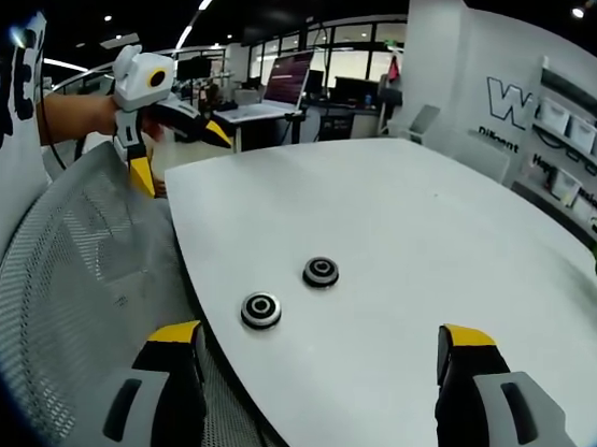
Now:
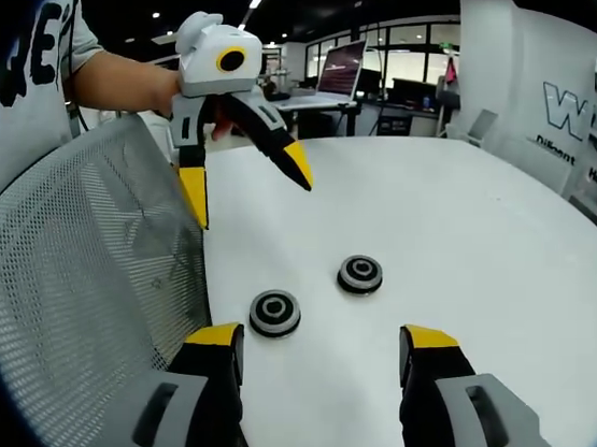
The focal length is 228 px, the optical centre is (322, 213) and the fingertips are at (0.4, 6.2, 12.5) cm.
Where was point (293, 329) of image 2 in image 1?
[276, 321]
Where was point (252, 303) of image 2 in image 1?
[242, 303]
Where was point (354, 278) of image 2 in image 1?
[316, 275]
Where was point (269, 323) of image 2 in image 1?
[258, 318]
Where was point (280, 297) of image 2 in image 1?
[264, 297]
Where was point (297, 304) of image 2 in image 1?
[277, 301]
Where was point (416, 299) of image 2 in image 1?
[375, 289]
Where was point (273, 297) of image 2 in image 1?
[259, 297]
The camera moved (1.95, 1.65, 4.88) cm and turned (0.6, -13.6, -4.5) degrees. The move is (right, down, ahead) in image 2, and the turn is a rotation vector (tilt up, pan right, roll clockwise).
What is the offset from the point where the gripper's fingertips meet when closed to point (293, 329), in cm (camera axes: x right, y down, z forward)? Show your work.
Same point in image 1: (276, 321)
Lens distortion: too large to triangulate
Estimated depth ≈ 16.9 cm
Right of the camera ≈ -2.4 cm
Down from the camera ≈ 9.5 cm
Offset = (right, down, depth) - fingertips = (-2.4, 9.5, 16.9) - (0.4, 6.2, 12.5) = (-2.8, 3.3, 4.4) cm
Would closing now pinch that exact spot? no
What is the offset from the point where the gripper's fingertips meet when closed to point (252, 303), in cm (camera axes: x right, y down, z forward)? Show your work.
Same point in image 1: (242, 303)
Lens distortion: too large to triangulate
Estimated depth ≈ 17.7 cm
Right of the camera ≈ -5.9 cm
Down from the camera ≈ 7.6 cm
Offset = (right, down, depth) - fingertips = (-5.9, 7.6, 17.7) - (0.4, 6.2, 12.5) = (-6.3, 1.4, 5.2) cm
Would closing now pinch that exact spot? no
